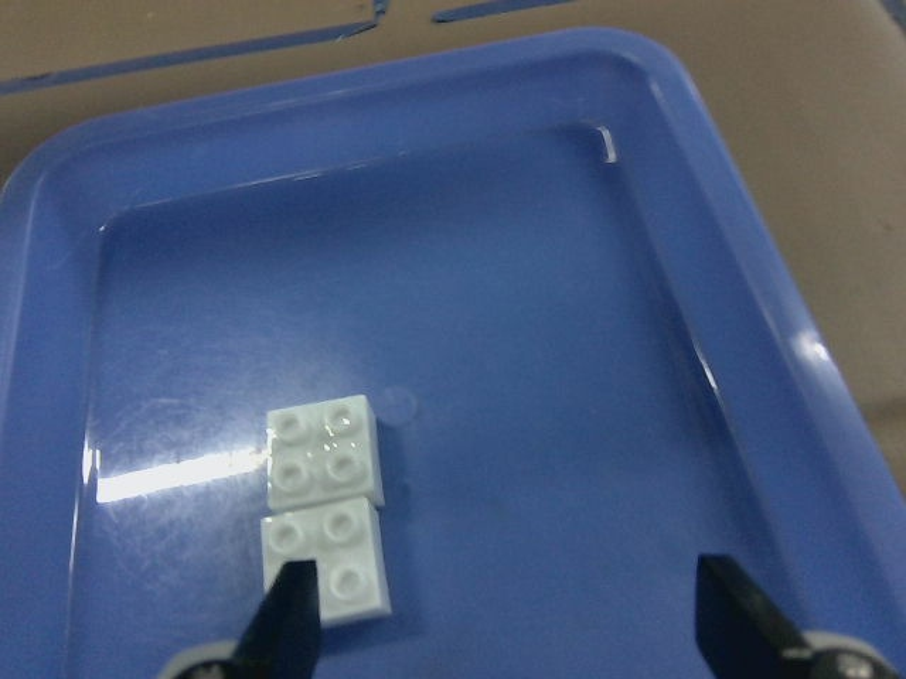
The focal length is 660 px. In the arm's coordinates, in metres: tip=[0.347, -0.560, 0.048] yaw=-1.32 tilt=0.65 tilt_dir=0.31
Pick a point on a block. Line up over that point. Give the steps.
Block: pixel (337, 534)
Spot straight below the gripper: (504, 604)
Offset right in the image: about -0.047 m
Offset up in the image: about 0.017 m
Image right, in the arm's axes = (cos(yaw), sin(yaw)) = (cos(-1.32), sin(-1.32)) = (0.248, -0.969)
Image up, in the arm's axes = (-sin(yaw), cos(yaw)) = (0.969, 0.248)
Move = offset right * image right + offset up * image up = -0.047 * (0.248, -0.969) + 0.017 * (0.969, 0.248) = (0.005, 0.050) m
Target = tip + move = (0.347, -0.560) + (0.005, 0.050) = (0.352, -0.510) m
Length of the move = sqrt(0.005^2 + 0.050^2) = 0.050 m
Lined up already (within 0.02 m)? 0.050 >= 0.02, so no
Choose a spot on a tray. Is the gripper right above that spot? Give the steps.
Tray: pixel (504, 241)
Spot straight below the gripper: (504, 604)
Offset right in the image: about 0.008 m
Offset up in the image: about 0.132 m
Image right, in the arm's axes = (cos(yaw), sin(yaw)) = (cos(-1.32), sin(-1.32)) = (0.248, -0.969)
Image up, in the arm's axes = (-sin(yaw), cos(yaw)) = (0.969, 0.248)
Move = offset right * image right + offset up * image up = 0.008 * (0.248, -0.969) + 0.132 * (0.969, 0.248) = (0.130, 0.025) m
Target = tip + move = (0.347, -0.560) + (0.130, 0.025) = (0.477, -0.535) m
Length of the move = sqrt(0.130^2 + 0.025^2) = 0.132 m
Lined up (within 0.02 m)? 0.132 >= 0.02, so no
